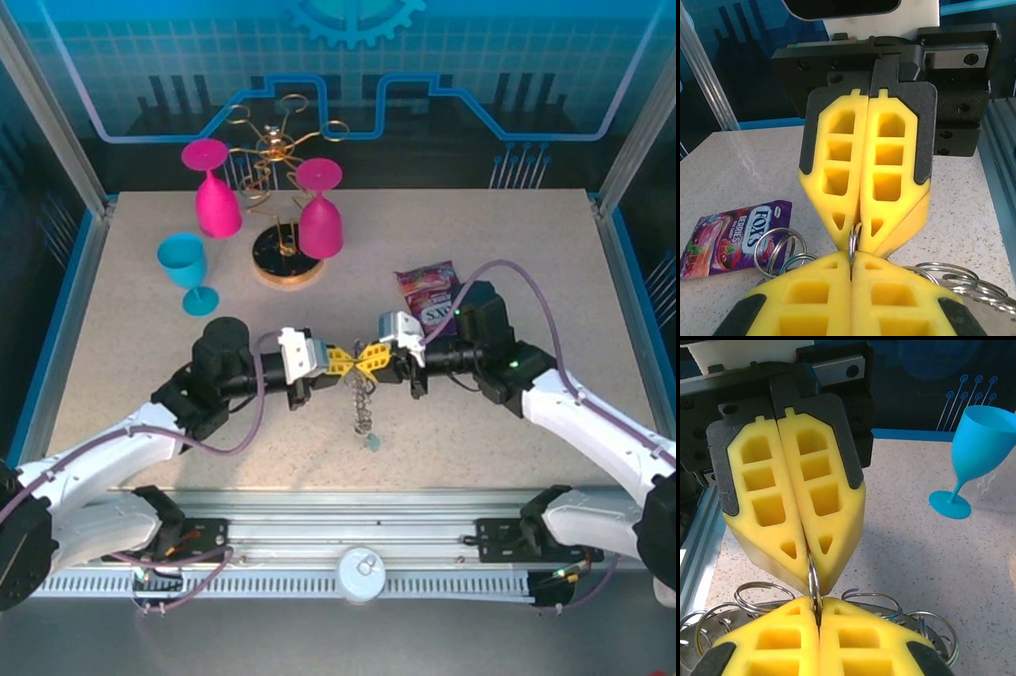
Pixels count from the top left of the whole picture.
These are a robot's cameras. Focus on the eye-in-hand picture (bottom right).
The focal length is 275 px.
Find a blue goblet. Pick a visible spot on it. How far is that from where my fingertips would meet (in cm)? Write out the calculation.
Where the fingertips would meet: at (820, 612), depth ≈ 9.3 cm
Blue goblet: at (979, 452), depth ≈ 38.1 cm
Ahead = object depth − fingertip depth = 38.1 − 9.3 = 28.8 cm
Right of the fingertips ≈ 22.7 cm
Down from the fingertips ≈ -11.7 cm
Straight-line distance = √(ahead² + right² + down²) = √(28.8² + 22.7² + (-11.7)²) = 38.5 cm
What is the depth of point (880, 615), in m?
0.325
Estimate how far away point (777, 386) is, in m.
0.108
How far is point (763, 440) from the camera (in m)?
0.102
